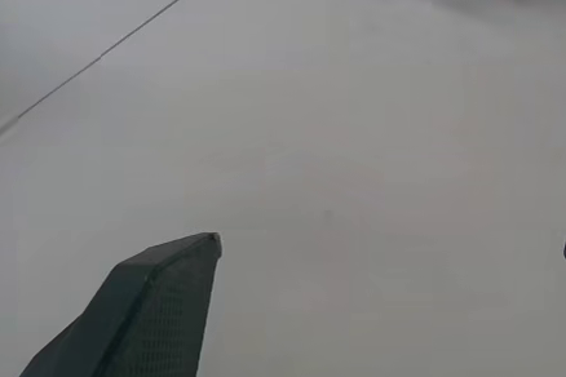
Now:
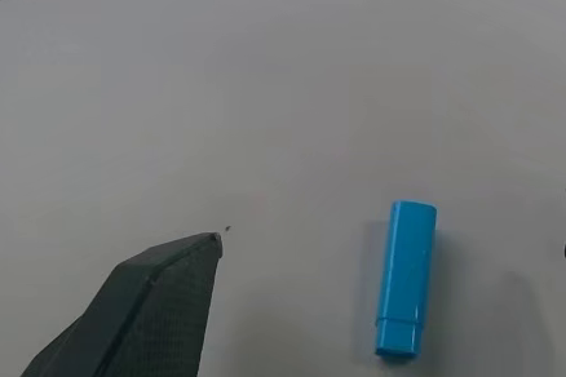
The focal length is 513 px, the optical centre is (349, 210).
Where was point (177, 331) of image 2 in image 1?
on the gripper
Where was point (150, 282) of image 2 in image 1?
on the gripper
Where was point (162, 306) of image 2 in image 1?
on the gripper
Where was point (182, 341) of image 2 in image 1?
on the gripper
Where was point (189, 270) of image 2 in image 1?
on the gripper
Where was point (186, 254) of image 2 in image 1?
on the gripper
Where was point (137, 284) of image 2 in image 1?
on the gripper
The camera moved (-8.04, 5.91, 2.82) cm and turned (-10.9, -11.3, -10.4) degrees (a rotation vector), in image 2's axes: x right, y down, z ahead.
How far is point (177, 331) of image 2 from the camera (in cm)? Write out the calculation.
Match in image 1: it moves with the camera, so can't triangulate
Depth by eye ~ 7.9 cm
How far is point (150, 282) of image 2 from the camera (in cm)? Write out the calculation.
Match in image 1: it moves with the camera, so can't triangulate
Depth by eye ~ 6.8 cm
